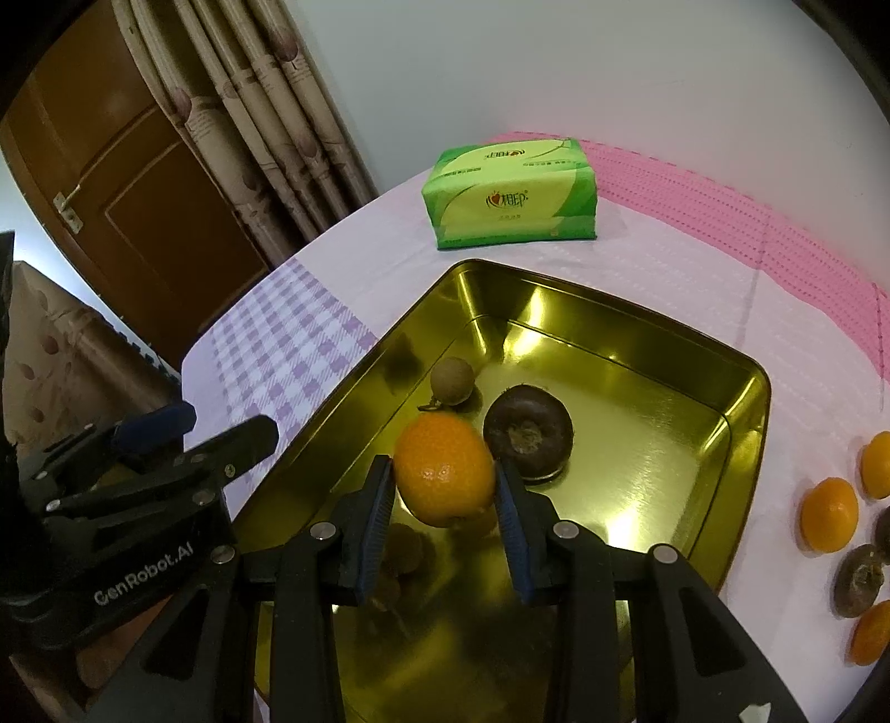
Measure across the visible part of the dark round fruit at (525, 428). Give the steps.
Physical size ≈ 4.1 cm
Endpoints: (493, 403), (567, 460)
Apparent size = √((567 - 493)² + (460 - 403)²) = 93 px
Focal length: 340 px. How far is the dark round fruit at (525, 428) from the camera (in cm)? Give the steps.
Distance = focal length · physical size / apparent size = 340 · 4.1 / 93 = 15.0 cm
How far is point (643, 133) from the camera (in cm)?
28.4
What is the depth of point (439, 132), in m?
0.576
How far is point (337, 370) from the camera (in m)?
0.232
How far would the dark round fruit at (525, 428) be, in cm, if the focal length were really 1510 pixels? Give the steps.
Distance = focal length · physical size / apparent size = 1510 · 4.1 / 93 = 66.6 cm
